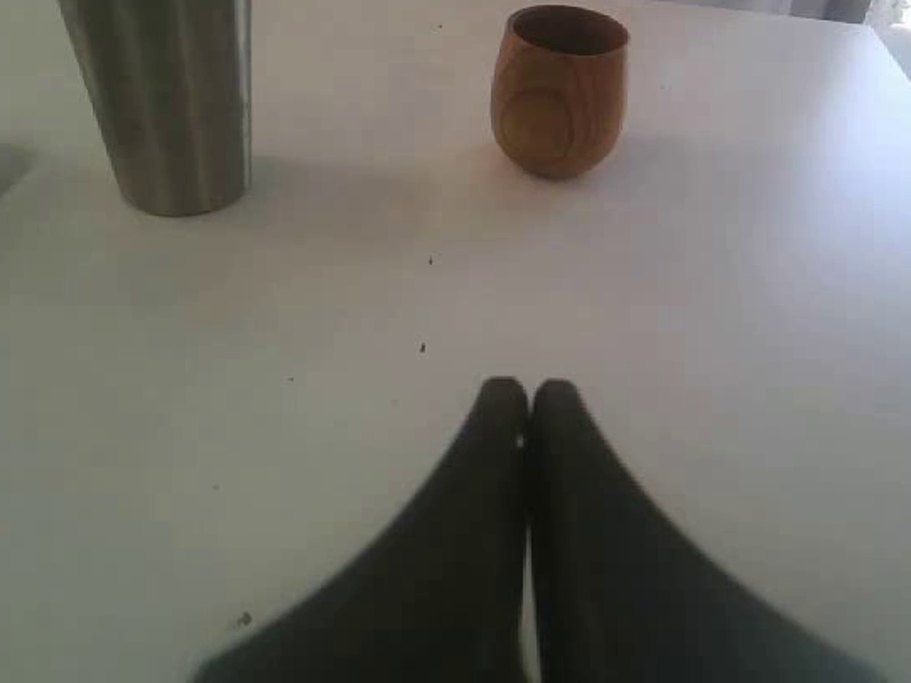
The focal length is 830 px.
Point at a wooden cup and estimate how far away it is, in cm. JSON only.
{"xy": [562, 63], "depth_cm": 40.8}
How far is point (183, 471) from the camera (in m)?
0.286
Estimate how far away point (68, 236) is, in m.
0.380
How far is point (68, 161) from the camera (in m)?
0.429
